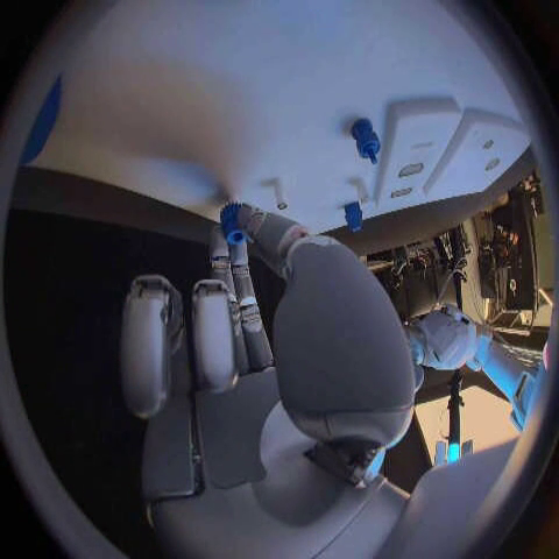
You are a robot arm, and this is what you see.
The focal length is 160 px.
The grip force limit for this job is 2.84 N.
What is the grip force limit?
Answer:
The grip force limit is 2.84 N.
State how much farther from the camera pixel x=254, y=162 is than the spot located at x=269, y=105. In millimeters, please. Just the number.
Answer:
34
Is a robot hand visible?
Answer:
Yes, a grey robot hand is in view.
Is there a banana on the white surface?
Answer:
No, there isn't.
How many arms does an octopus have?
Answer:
Eight arms.
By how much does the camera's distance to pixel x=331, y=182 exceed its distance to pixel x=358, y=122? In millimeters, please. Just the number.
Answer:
55
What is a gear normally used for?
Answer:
Transmitting rotation between parts.
